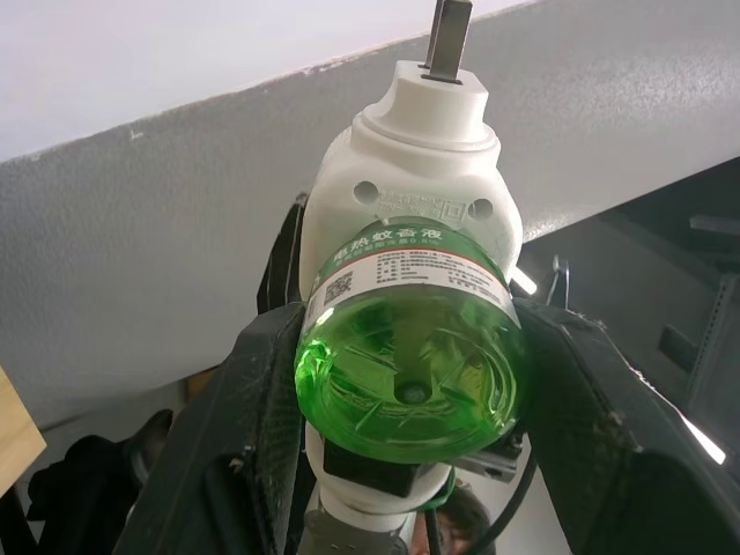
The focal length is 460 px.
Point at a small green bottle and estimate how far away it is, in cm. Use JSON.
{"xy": [412, 369], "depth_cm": 7.9}
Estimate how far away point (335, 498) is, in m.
0.16
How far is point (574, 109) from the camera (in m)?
0.75
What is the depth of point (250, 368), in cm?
7.2
